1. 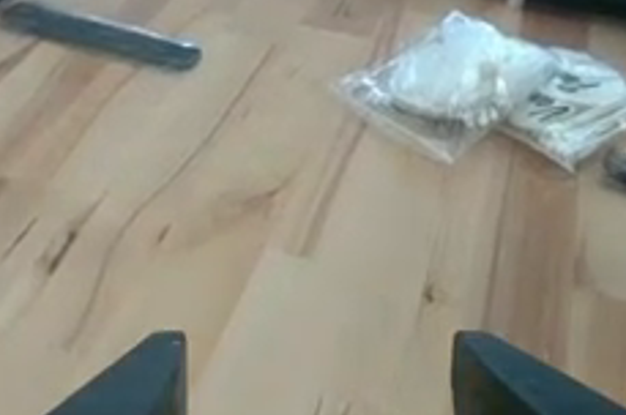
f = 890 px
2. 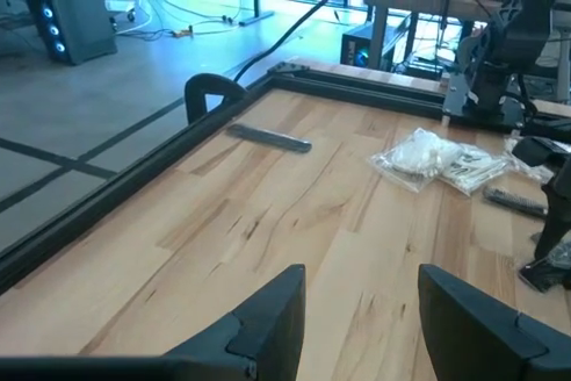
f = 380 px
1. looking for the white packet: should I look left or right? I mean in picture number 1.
right
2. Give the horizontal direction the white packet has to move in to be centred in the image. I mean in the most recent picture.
left
